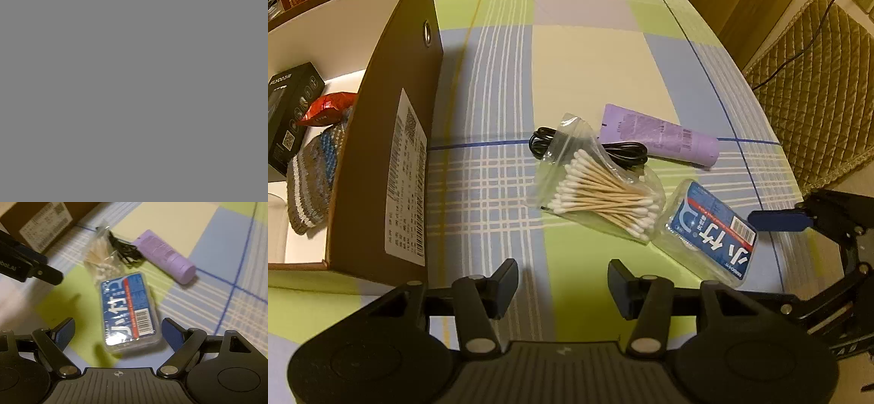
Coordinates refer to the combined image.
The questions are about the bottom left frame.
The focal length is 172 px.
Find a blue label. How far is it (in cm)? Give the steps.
Location: (129, 312)
Edges: (103, 314), (148, 303)
Span in the image = √((148 − 103)² + (314 − 303)²) = 46 px
Real span ≈ 4.7 cm
Depth = focal length × real span ÷ span in the image = 172 × 4.7 ÷ 46 = 17.6 cm
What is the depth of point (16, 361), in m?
0.055
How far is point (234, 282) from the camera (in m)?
0.185
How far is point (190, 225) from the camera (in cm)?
26.0
